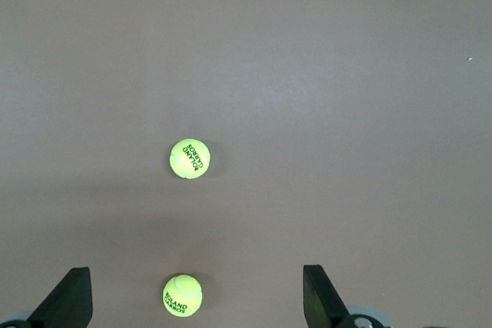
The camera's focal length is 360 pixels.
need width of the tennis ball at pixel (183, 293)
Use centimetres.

~6.6 cm

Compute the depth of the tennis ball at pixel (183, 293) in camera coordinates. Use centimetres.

~61.0 cm

